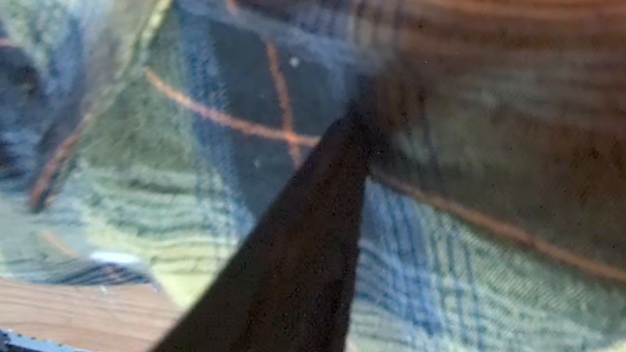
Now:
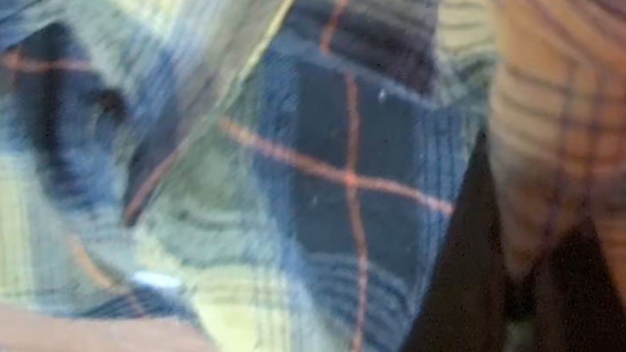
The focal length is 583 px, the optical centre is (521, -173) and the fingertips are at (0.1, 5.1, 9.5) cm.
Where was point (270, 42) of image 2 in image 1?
out of view
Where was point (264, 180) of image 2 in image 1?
[204, 145]
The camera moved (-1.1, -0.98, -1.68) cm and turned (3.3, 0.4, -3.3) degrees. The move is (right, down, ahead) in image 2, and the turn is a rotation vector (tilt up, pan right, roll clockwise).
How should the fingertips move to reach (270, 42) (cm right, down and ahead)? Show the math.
In image 1: out of view, so can't triangulate
Depth by eye ≈ 12.4 cm
Right of the camera ≈ -5.4 cm
Down from the camera ≈ 4.3 cm
Offset = (right, down, depth) − fingertips = (-5.4, 4.3, 12.4) − (0.1, 5.1, 9.5) = (-5.5, -0.8, 2.9) cm
Would closing now pinch that exact spot? no
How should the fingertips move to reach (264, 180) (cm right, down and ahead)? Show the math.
In image 1: (204, 145)
Lens distortion: small
With the camera's turn undone = (204, 145) rotated by (-3.3, -0.4, 3.3) degrees = (169, 171)
Shift in x = 169 − 264 = -95 px
Pixels from centre = 169 − 521 = -352 px
Depth = (focal length × move right − pixels from centre × move ahead) / shift = (583 × (-1.1) − (-352) × (-1.68)) / (-95) = (-641.3 − 591.36) / (-95) = -1232.66 / (-95) = 13.0 cm
Right of the camera ≈ -5.7 cm
Down from the camera ≈ 7.4 cm
Offset = (right, down, depth) − fingertips = (-5.7, 7.4, 13.0) − (0.1, 5.1, 9.5) = (-5.8, 2.3, 3.5) cm
Would closing now pinch that exact spot? no
